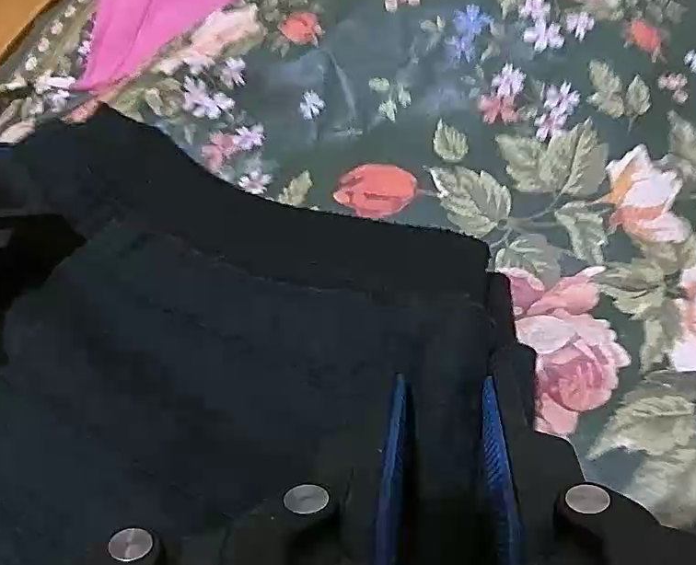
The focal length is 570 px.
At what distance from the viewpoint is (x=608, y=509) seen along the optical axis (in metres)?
0.071

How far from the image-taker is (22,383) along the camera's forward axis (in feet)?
0.472

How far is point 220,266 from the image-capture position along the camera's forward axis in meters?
0.154

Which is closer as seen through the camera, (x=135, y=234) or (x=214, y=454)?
(x=214, y=454)

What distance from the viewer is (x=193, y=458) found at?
0.124 meters

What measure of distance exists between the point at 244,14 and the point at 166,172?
0.126 metres

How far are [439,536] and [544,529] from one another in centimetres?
3.4

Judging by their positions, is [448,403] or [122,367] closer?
[448,403]

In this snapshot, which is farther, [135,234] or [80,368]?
[135,234]

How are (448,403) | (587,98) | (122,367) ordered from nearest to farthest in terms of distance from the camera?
(448,403) → (122,367) → (587,98)

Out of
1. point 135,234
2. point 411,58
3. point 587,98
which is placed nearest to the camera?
point 135,234

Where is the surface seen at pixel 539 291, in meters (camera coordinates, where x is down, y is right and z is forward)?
(0.003, 0.060, 0.172)

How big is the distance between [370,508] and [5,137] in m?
0.372

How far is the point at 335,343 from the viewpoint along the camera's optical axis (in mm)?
134

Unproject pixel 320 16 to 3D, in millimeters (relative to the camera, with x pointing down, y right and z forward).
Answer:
(-115, -15, 229)

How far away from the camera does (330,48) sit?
0.223 m

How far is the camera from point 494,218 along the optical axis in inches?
7.38

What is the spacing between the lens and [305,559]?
0.071 m

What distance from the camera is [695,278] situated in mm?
162

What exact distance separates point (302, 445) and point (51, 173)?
0.132 m

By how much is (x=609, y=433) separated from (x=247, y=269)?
11.0cm

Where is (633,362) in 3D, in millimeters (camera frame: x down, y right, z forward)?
(25, 85, 154)

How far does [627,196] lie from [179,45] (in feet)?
0.759
